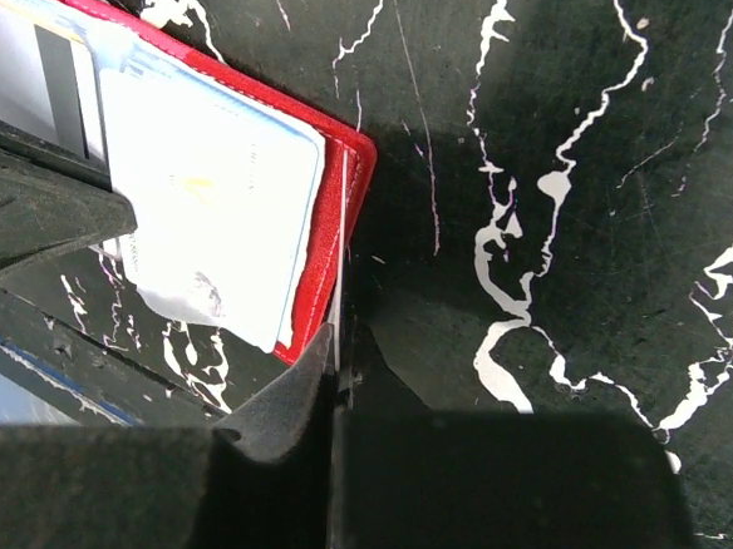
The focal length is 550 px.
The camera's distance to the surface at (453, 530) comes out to 2.9cm.
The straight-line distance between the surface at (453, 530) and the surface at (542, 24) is 10.1cm.
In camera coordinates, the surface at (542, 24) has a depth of 10.4cm.
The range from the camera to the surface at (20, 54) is 17.0cm.
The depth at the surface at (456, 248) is 14.5cm.
